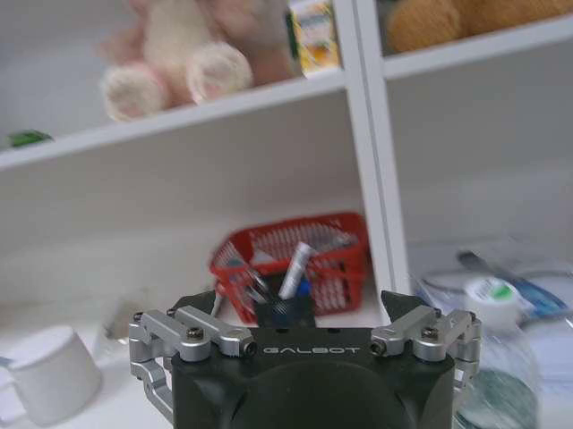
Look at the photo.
Seen from the camera, the spot at [64, 108] lies at a depth of 64.5 centimeters.
The vector from the spot at [247, 160] to the spot at [52, 89] has a length of 38.0 centimeters.
Along the camera's viewing axis, the spot at [247, 160] is 63.8 centimeters out.
The camera sees the spot at [423, 105] at a depth of 56.6 centimeters.
In camera coordinates, the spot at [52, 89] has a depth of 63.5 centimeters.
The distance of the spot at [23, 290] from the spot at [423, 105] is about 94.4 centimeters.
Comparing the spot at [23, 290] and the spot at [55, 100], the smaller distance from the camera belongs to the spot at [55, 100].
Relative to the camera, the spot at [516, 157] sits at a depth of 57.8 centimeters.
